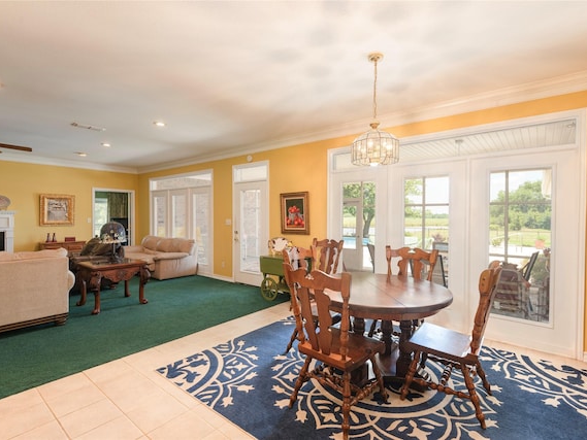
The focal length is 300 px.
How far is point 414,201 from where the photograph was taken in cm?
361

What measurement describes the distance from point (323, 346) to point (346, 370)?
183mm

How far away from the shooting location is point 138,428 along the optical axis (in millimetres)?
1854

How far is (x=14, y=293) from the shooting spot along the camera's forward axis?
3255 mm

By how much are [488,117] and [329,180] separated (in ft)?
6.63

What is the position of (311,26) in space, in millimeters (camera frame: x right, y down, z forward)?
(121, -1298, 2030)

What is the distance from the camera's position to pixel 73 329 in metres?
3.48

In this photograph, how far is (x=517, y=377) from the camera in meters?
2.35

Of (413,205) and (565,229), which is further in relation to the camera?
(413,205)

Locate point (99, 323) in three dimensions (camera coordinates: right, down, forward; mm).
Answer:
(-2275, 1213, 3669)

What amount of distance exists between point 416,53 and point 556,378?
279 cm

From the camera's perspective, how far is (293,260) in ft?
10.2

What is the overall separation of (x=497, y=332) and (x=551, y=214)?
1.29 meters

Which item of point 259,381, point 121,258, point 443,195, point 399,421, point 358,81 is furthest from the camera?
point 121,258

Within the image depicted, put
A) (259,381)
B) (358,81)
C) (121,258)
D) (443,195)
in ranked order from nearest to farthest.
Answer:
1. (259,381)
2. (358,81)
3. (443,195)
4. (121,258)

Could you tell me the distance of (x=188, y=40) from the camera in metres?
2.24

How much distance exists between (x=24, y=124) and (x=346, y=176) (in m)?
4.53

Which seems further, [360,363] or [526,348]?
[526,348]

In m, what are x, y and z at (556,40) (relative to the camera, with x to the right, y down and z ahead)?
(1.89, -1.29, 2.12)

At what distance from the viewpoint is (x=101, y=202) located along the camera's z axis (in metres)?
8.00

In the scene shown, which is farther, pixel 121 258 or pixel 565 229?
pixel 121 258

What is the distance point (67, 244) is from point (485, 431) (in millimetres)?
7959

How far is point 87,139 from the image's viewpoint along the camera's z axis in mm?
5250
